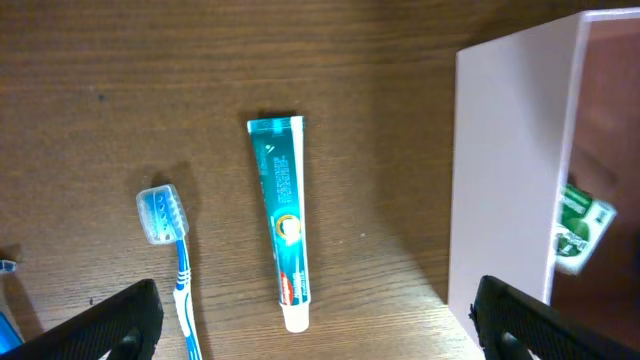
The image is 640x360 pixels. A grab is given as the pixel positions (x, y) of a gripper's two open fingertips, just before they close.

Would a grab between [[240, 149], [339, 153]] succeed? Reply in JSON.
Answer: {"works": false, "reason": "slips"}

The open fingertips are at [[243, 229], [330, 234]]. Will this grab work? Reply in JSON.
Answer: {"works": true}

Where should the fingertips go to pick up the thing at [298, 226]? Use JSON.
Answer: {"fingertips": [[253, 228], [320, 225]]}

